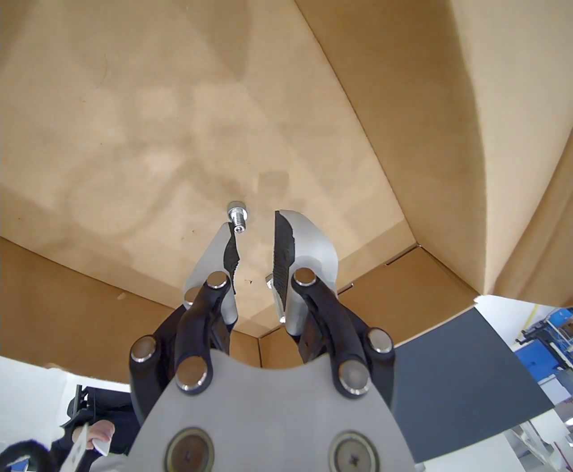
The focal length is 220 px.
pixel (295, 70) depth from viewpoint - 3.9 inches.
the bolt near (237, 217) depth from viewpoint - 5.2 inches.
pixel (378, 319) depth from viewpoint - 7.3 inches.
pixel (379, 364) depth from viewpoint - 2.5 inches.
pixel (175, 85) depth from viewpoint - 3.7 inches.
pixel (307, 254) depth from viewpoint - 3.9 inches.
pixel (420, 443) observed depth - 22.4 inches.
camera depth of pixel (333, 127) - 4.7 inches.
